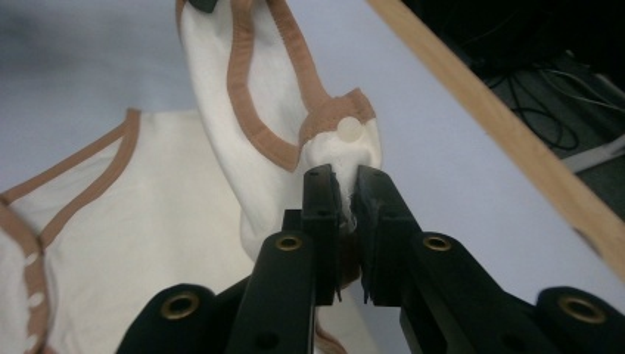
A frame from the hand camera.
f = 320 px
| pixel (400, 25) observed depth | 53 centimeters |
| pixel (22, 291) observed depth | 21 centimeters |
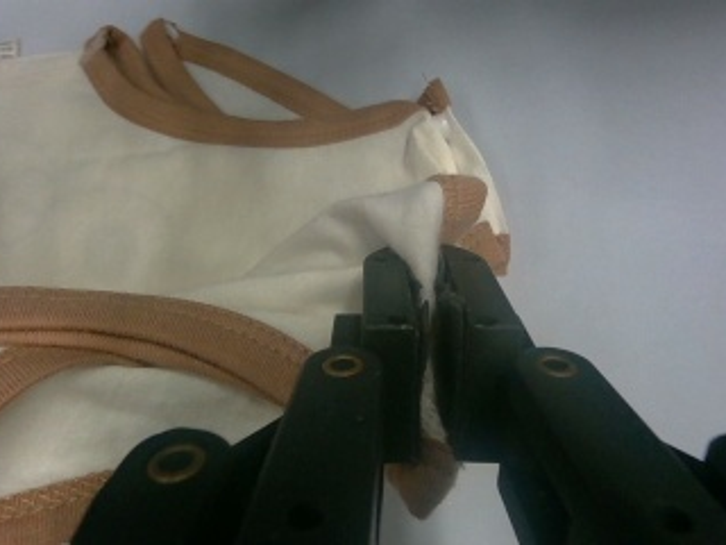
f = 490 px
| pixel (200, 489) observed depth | 5 centimeters |
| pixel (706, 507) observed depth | 5 centimeters |
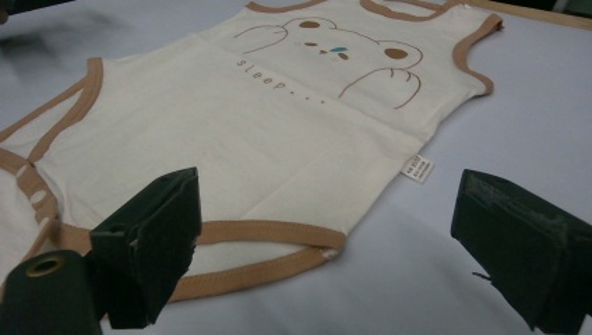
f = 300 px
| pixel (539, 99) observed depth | 22 centimeters |
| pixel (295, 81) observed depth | 25 centimeters |
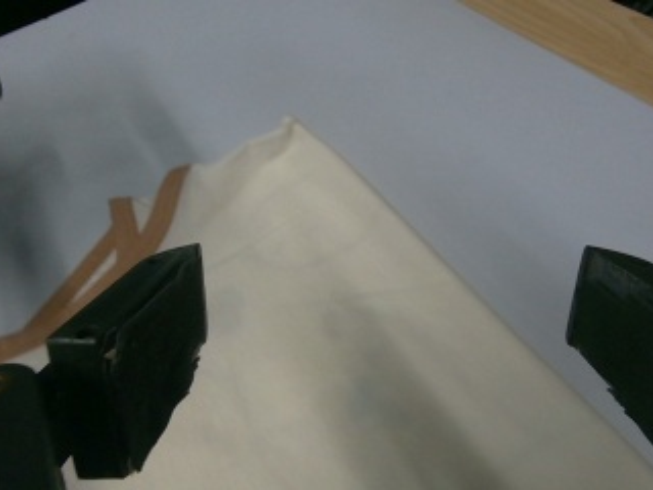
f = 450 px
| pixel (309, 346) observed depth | 18 centimeters |
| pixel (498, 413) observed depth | 16 centimeters |
